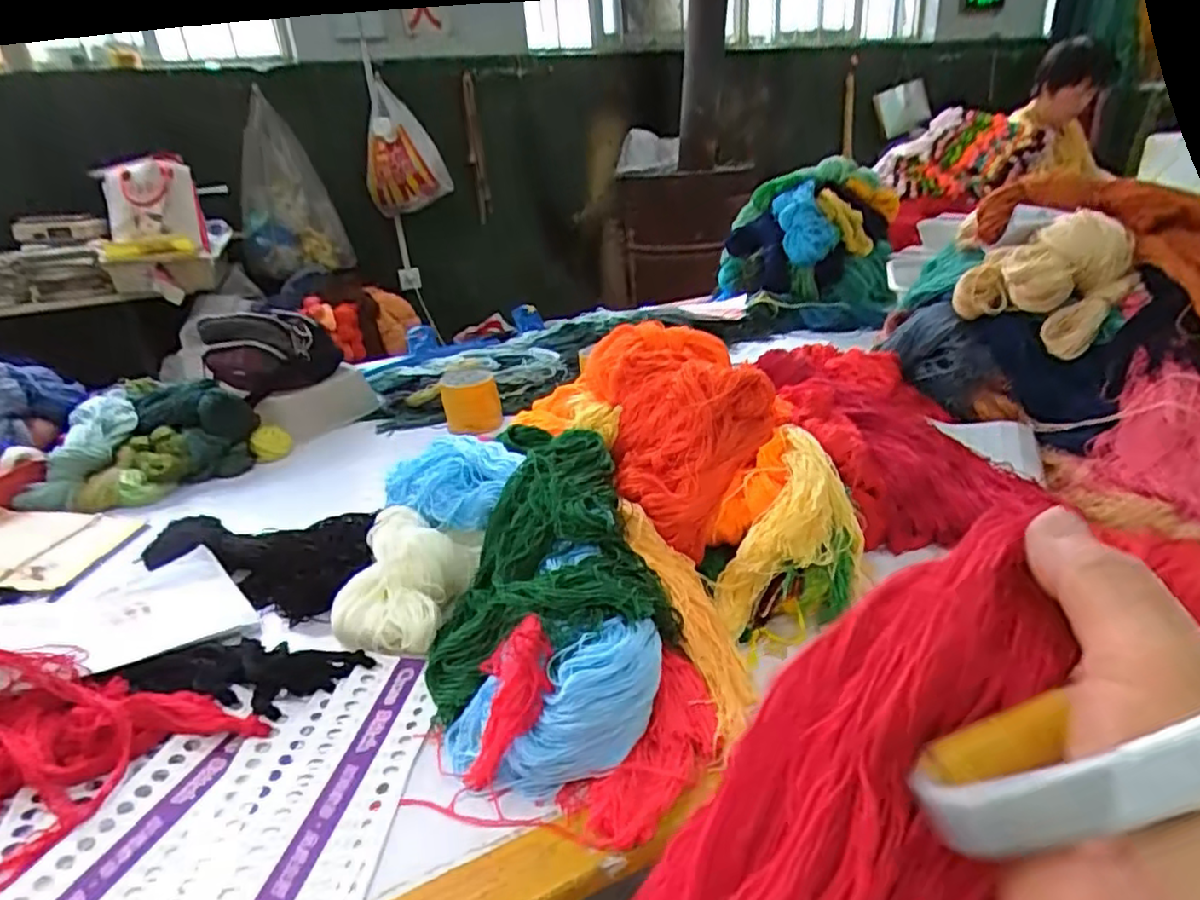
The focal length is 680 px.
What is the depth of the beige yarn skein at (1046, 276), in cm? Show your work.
Opposite edges: (953, 308), (1134, 241)
Actual size ≈ 21.3 cm
Size in the image = √((1134 − 953)² + (308 − 241)²) = 193 px
Distance = focal length × actual size / size in the image = 680 × 21.3 / 193 = 75.0 cm
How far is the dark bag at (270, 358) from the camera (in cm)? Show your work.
Opposite edges: (202, 358), (343, 358)
Actual size ≈ 22.1 cm
Size in the image = 343 − 202 = 141 px
Distance = focal length × actual size / size in the image = 680 × 22.1 / 141 = 106.6 cm
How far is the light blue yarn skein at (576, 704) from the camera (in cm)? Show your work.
Opposite edges: (441, 759), (661, 654)
Actual size ≈ 16.7 cm
Size in the image = √((661 − 441)² + (759 − 654)²) = 244 px
Distance = focal length × actual size / size in the image = 680 × 16.7 / 244 = 46.5 cm
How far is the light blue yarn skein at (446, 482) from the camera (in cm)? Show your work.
Opposite edges: (386, 475), (513, 474)
Actual size ≈ 12.7 cm
Size in the image = √((513 − 386)² + (475 − 474)²) = 127 px
Distance = focal length × actual size / size in the image = 680 × 12.7 / 127 = 68.0 cm
